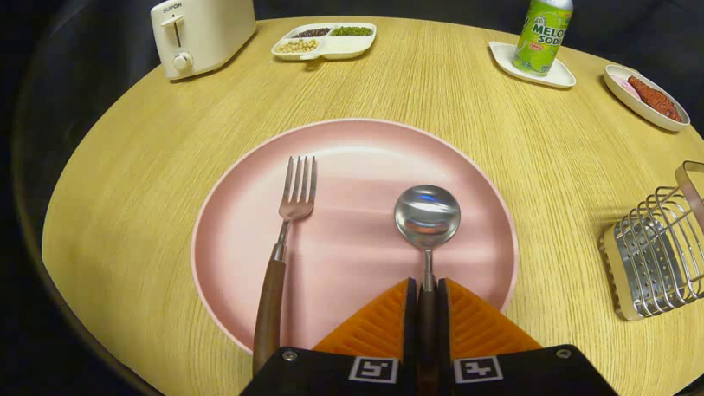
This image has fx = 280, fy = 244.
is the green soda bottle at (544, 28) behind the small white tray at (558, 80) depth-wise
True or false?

False.

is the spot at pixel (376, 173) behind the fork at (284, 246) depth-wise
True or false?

True.

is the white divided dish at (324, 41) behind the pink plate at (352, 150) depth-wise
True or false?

True.

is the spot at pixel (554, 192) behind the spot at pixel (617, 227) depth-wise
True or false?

True.

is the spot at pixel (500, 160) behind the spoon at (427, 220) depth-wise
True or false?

True.

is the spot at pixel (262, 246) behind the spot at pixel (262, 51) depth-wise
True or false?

False.

